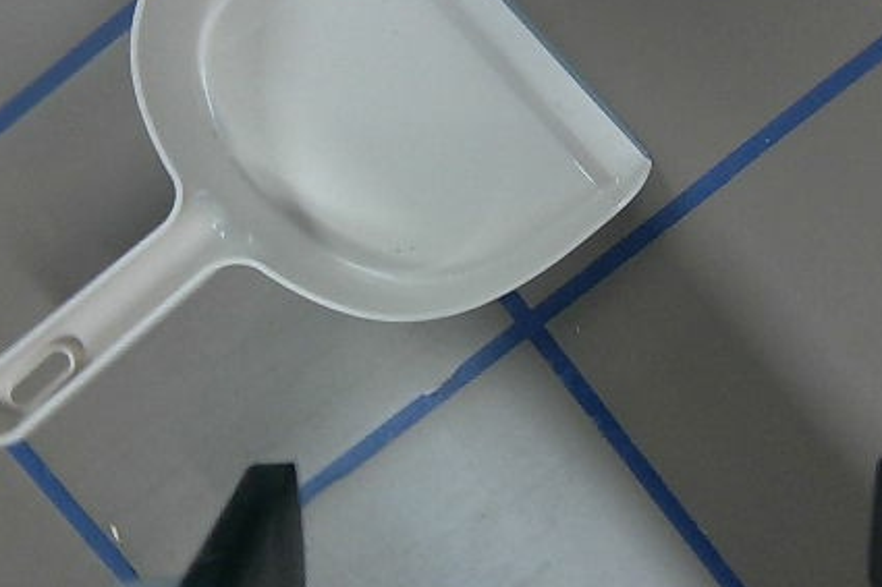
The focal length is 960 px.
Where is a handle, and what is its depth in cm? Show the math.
Location: (113, 312)
Edge pixels: (73, 298), (119, 354)
Size in pixels = √((119 − 73)² + (354 − 298)²) = 72 px
Real size ≈ 3.3 cm
Distance from the camera = focal length × real size / size in pixels = 960 × 3.3 / 72 = 44.0 cm
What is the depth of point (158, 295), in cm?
44.0
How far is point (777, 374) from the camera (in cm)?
48.8
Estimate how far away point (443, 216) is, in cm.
45.1
